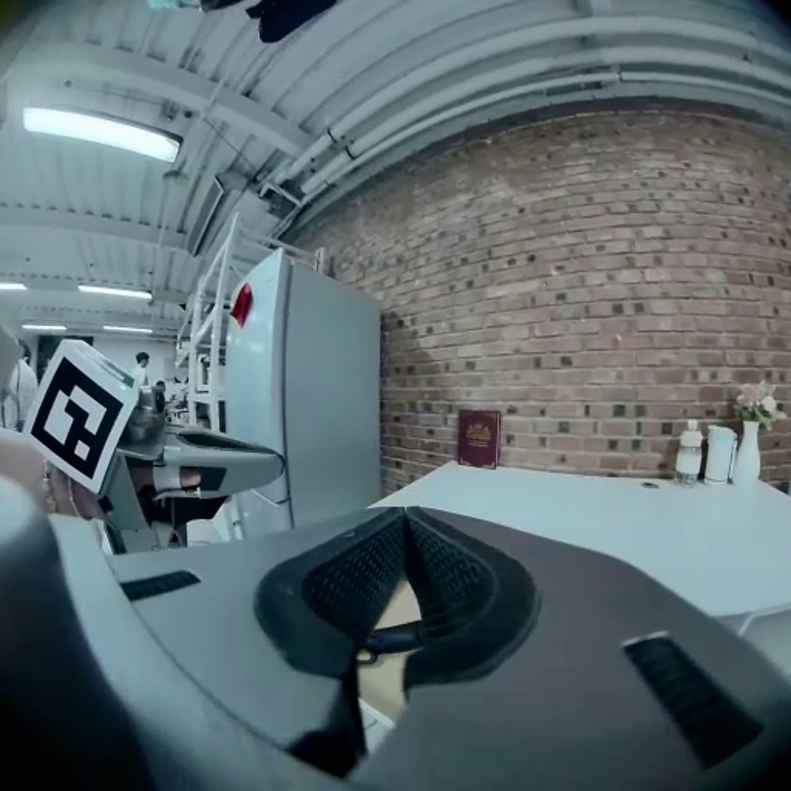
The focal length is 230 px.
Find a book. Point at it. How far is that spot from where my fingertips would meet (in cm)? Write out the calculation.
Where the fingertips would meet: pixel (394, 503), depth ~ 10.7 cm
Book: pixel (478, 424), depth ~ 87.1 cm
Forward = object depth - fingertip depth = 87.1 - 10.7 = 76.4 cm
Right of the fingertips ~ 27.0 cm
Down from the fingertips ~ 6.3 cm
Straight-line distance = sqrt(forward**2 + right**2 + down**2) = sqrt(76.4**2 + 27.0**2 + 6.3**2) = 81.3 cm
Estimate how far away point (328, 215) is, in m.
1.51
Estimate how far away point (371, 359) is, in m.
1.08
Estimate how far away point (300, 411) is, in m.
0.76
